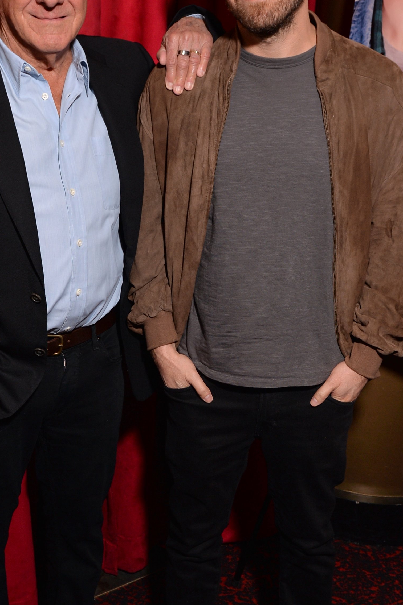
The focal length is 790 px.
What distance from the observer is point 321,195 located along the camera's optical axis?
66.3 inches

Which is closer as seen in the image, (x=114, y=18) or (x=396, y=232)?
(x=396, y=232)

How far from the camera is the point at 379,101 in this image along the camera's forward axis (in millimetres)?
1710

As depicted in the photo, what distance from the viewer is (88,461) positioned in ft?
6.06

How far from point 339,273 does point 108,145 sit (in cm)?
58

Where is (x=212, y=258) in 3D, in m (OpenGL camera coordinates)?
(0.02, 0.10, -1.74)

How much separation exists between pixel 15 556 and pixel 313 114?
1.41 meters

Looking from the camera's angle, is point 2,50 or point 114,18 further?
point 114,18

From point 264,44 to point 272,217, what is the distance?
1.21 feet

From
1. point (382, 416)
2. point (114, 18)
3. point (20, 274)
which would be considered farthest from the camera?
point (382, 416)

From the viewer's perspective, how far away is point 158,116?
5.84 feet

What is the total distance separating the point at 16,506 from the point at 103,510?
654 millimetres

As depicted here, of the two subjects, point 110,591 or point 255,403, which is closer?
point 255,403

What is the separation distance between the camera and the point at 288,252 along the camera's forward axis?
1687mm

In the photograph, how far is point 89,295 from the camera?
1698mm

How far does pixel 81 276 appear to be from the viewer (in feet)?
5.47

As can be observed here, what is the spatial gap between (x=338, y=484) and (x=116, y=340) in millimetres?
648

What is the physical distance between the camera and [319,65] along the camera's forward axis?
1674 millimetres

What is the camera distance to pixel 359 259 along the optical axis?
5.68 feet

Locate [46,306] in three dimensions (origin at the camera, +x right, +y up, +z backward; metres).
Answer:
(-0.32, -0.01, -1.63)

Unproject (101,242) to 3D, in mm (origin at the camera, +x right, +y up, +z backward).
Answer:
(-217, 129, -1710)

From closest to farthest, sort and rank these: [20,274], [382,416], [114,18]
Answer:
1. [20,274]
2. [114,18]
3. [382,416]

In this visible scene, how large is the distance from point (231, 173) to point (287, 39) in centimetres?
30
